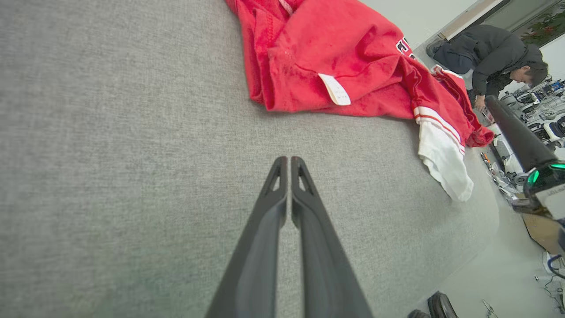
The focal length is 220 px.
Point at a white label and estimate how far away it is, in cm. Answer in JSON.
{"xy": [338, 94], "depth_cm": 17.8}
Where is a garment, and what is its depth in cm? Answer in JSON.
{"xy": [338, 49], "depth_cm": 18.7}
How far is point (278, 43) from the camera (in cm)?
14.8
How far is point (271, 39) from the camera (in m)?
0.157
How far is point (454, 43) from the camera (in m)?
2.162
